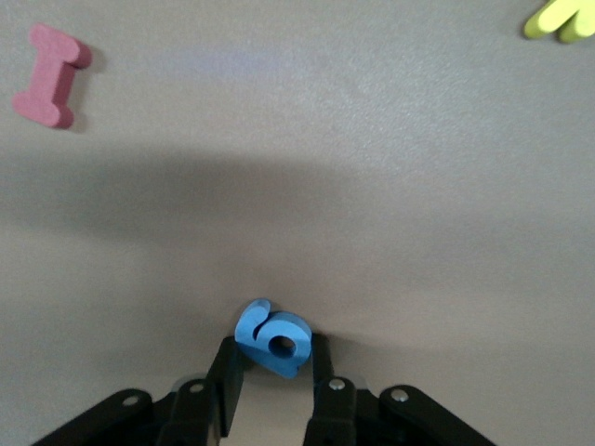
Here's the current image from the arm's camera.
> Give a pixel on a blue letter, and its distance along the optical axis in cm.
271,339, 15.1 centimeters
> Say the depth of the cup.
Not in view
